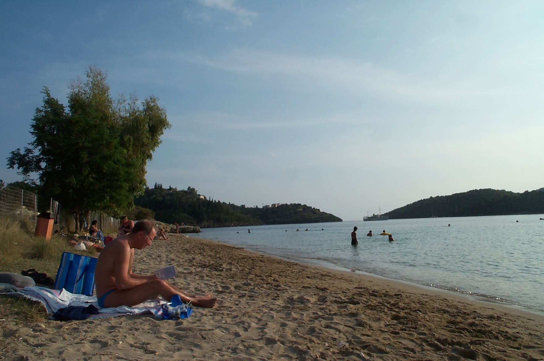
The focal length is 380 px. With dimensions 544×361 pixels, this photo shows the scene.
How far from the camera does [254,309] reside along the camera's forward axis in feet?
17.4

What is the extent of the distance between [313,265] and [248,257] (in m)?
3.59

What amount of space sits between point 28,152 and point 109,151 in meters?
4.02

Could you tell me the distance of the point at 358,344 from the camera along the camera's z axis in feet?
12.8

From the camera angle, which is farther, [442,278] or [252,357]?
[442,278]

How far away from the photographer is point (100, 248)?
39.3 feet

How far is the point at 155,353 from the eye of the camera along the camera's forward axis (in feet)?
10.9

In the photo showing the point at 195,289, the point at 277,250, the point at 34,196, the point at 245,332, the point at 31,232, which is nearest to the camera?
the point at 245,332

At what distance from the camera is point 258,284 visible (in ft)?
26.0

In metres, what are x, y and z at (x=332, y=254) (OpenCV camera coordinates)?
(3.16, 3.87, 19.58)

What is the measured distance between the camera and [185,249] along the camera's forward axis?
19.7m

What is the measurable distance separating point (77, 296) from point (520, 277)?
430 inches

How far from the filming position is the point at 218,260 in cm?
1386

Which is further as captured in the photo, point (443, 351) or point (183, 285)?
point (183, 285)

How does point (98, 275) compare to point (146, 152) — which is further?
point (146, 152)

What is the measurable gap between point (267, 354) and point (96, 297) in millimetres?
2522

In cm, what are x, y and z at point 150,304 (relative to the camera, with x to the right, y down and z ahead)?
(-151, 154, 466)

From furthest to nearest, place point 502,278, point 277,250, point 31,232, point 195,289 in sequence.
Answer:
point 277,250, point 31,232, point 502,278, point 195,289

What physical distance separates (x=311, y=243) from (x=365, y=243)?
15.9 ft

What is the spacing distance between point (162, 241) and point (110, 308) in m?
26.5

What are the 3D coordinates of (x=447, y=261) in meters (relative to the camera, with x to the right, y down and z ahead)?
(6.76, 3.10, 14.47)

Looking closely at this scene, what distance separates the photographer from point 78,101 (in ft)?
62.2

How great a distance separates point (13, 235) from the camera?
907cm
